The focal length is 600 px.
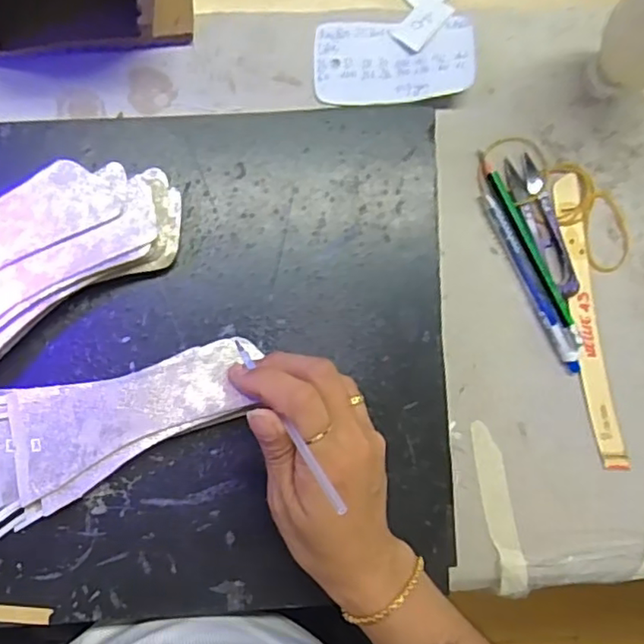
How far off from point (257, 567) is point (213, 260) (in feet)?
0.626

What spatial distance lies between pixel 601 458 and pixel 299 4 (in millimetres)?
371

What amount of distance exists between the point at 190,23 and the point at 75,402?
10.27 inches

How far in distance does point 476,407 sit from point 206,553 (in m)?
0.215

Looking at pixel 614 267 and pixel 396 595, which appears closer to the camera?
pixel 396 595

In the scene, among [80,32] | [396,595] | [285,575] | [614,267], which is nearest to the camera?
[396,595]

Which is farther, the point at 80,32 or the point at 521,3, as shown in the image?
the point at 521,3

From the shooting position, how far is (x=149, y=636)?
0.331 metres

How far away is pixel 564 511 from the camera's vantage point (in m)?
0.447

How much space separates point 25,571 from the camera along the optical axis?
0.318m

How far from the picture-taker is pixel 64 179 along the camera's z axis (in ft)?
1.101

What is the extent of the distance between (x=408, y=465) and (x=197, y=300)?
166 millimetres

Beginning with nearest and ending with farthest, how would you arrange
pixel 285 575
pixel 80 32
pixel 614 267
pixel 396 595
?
pixel 396 595, pixel 285 575, pixel 80 32, pixel 614 267

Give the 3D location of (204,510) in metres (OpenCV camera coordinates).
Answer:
(-0.073, 0.117, 0.349)

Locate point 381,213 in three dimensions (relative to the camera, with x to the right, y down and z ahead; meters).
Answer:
(0.030, -0.060, 0.399)

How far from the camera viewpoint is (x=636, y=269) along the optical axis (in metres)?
0.481

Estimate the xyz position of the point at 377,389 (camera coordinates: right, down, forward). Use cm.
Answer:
(3.0, 4.5, 38.3)

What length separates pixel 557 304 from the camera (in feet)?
1.490

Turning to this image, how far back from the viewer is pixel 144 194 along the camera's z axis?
0.347 meters

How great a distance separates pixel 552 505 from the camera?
1.465 ft

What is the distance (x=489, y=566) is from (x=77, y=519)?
0.941 ft

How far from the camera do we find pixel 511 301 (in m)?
0.457

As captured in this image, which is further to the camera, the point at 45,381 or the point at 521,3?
the point at 521,3
